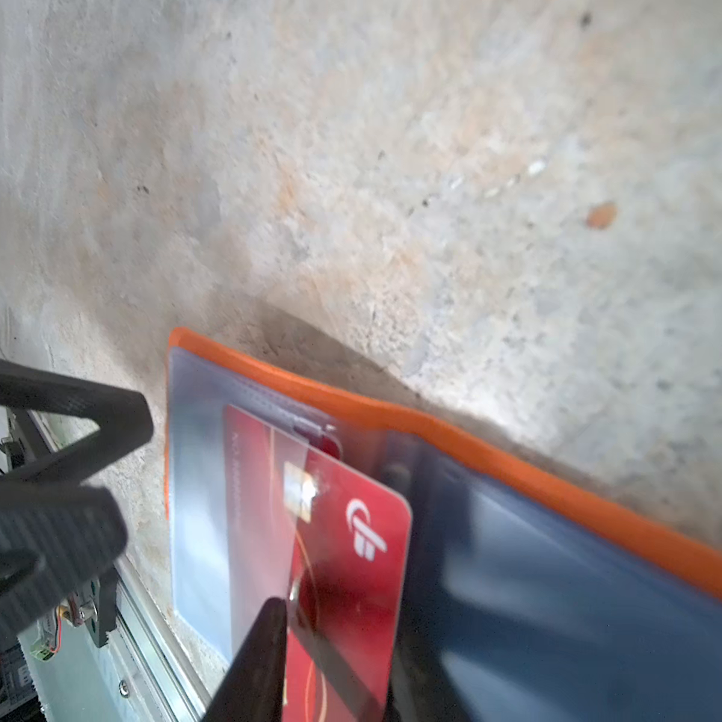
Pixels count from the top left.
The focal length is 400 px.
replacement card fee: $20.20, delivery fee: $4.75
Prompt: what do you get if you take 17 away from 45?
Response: it's 28

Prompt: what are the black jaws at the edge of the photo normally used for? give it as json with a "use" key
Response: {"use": "gripping and holding objects"}

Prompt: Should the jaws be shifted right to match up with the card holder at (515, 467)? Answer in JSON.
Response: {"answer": true}

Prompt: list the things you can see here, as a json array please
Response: ["red chip card", "clear plastic sleeve with orange trim", "black gripper", "mottled grey surface"]

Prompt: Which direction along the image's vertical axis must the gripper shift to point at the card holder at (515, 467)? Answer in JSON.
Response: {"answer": "up"}

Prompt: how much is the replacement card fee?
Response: the replacement card fee is $20.20.

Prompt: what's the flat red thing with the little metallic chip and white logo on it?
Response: it's a plastic chip card, like a bank card.

